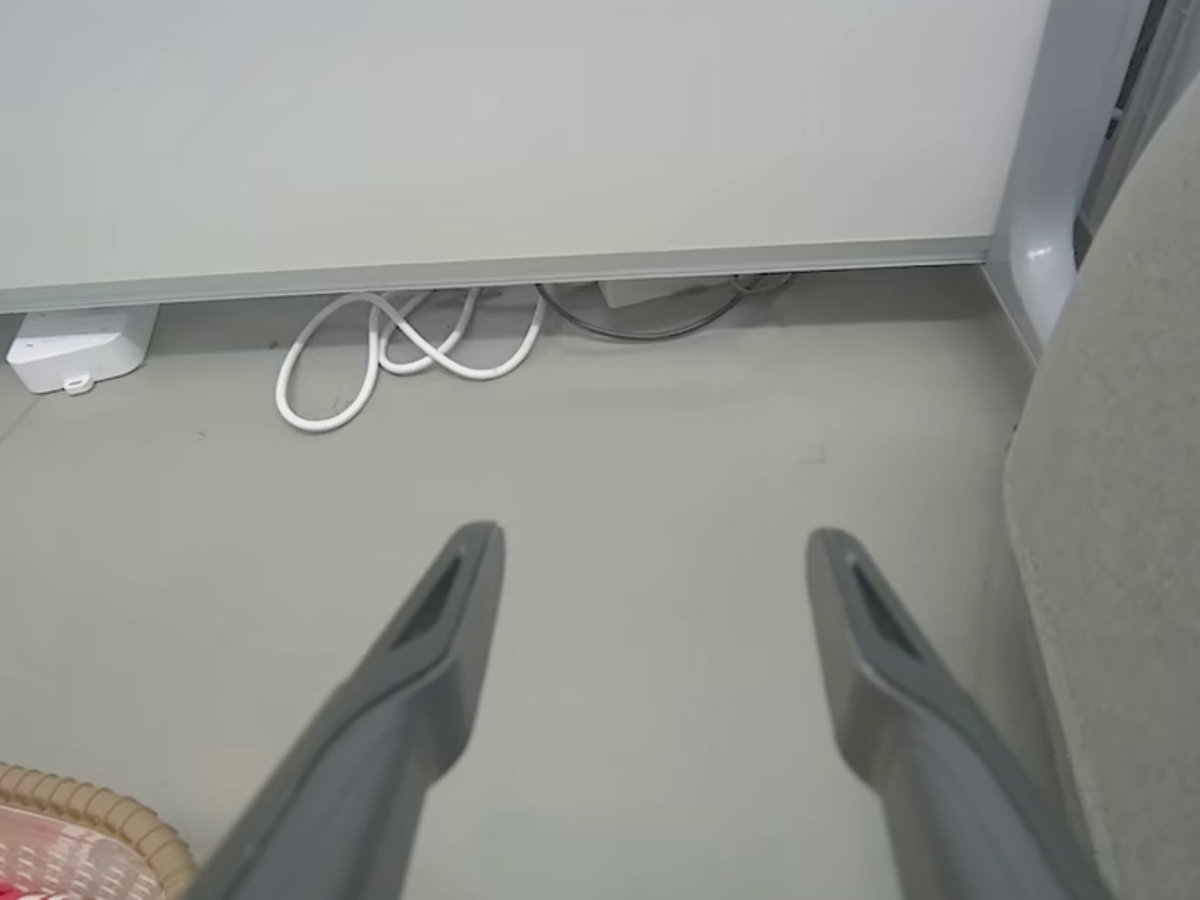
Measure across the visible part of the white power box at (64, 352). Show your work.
Real size ~ 10.2 cm
Edges: (6, 357), (146, 347)
Size in pixels = sqrt((146 - 6)**2 + (357 - 347)**2) = 140 px
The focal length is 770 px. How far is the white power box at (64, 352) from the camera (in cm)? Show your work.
Depth = focal length * real size / size in pixels = 770 * 10.2 / 140 = 56.1 cm
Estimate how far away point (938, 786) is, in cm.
7.0
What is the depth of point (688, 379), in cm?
55.5
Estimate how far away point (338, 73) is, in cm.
43.4
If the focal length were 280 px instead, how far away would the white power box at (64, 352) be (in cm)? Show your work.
Depth = focal length * real size / size in pixels = 280 * 10.2 / 140 = 20.4 cm
